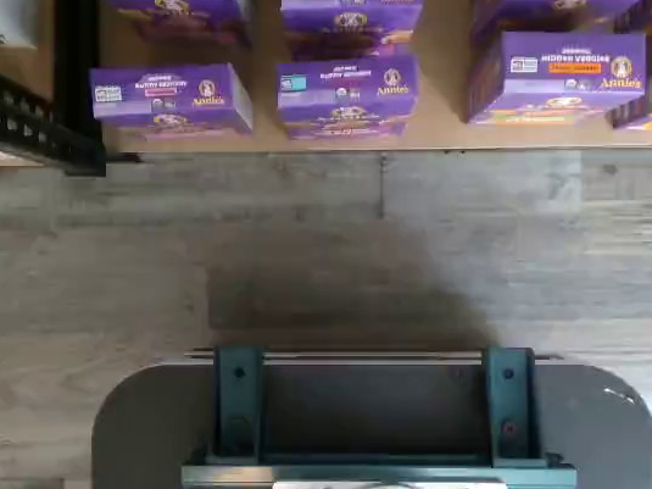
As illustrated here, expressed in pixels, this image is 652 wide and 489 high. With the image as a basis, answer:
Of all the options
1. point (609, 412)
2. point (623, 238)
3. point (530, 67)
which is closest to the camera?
point (609, 412)

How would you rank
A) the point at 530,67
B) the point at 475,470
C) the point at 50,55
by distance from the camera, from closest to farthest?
1. the point at 475,470
2. the point at 530,67
3. the point at 50,55

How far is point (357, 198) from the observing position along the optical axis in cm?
99.0

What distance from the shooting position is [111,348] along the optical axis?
99.7 cm

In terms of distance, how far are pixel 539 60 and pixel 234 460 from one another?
0.463 metres

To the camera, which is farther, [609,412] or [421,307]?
[421,307]

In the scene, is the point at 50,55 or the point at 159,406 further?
the point at 50,55

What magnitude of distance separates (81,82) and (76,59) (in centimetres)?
2.7

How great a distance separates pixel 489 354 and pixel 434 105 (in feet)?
1.270

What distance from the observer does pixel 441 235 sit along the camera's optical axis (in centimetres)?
98.7

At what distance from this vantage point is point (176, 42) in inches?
35.88

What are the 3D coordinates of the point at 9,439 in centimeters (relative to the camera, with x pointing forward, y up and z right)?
(100.0, -26.5, -43.0)

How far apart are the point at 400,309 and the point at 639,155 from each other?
14.73 inches

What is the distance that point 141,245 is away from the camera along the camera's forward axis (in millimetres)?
997

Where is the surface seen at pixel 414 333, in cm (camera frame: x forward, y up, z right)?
(98.9, -12.0, 12.0)

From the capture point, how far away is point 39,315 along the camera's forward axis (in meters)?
1.000

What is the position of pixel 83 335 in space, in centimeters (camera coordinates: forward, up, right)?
(99.8, -12.4, -33.0)

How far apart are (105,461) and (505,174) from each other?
61.6 centimetres

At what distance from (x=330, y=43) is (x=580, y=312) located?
1.597 feet

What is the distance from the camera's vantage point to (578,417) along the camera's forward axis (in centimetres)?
65.9

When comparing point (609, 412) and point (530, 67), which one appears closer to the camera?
point (609, 412)

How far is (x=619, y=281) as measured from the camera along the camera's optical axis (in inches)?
38.72

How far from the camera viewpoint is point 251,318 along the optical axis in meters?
0.993
